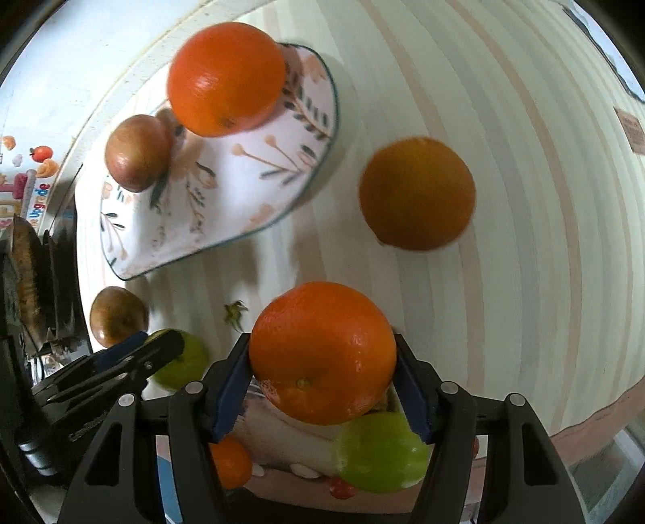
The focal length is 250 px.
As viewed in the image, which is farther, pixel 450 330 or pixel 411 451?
pixel 450 330

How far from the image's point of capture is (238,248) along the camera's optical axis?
167mm

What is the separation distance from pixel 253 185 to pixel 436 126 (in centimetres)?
12.3

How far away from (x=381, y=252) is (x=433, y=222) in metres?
0.052

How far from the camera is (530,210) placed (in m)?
0.108

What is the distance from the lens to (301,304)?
3.55 inches

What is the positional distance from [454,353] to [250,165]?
0.177 meters

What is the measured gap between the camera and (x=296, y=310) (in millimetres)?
89

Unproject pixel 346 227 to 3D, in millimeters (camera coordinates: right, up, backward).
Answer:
(14, 26, -144)

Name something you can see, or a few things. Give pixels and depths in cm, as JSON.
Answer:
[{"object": "orange", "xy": [323, 353], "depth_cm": 8.1}]

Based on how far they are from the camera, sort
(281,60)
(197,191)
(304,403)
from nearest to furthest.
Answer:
(304,403) < (281,60) < (197,191)

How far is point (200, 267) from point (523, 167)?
0.787 feet

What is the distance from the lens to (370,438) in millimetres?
112

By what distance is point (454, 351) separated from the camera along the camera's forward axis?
130mm

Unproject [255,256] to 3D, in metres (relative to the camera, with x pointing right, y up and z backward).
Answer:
(-0.044, 0.011, -0.163)

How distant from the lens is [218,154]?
160mm

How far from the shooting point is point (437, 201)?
8.4 centimetres

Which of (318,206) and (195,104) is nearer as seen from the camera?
(195,104)
